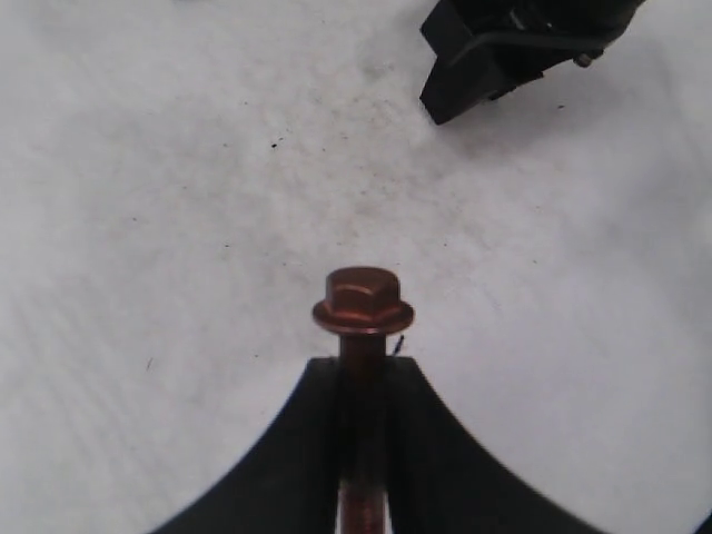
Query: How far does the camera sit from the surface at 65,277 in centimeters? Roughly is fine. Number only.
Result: 25
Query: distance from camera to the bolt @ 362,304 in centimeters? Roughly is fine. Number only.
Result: 10
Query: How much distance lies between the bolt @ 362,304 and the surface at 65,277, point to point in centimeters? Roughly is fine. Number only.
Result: 20
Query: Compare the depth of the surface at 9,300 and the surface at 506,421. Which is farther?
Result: surface at 506,421
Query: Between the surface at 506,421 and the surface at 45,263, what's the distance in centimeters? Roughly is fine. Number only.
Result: 23
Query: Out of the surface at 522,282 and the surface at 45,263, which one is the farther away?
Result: surface at 522,282
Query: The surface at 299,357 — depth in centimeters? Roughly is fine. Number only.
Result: 26
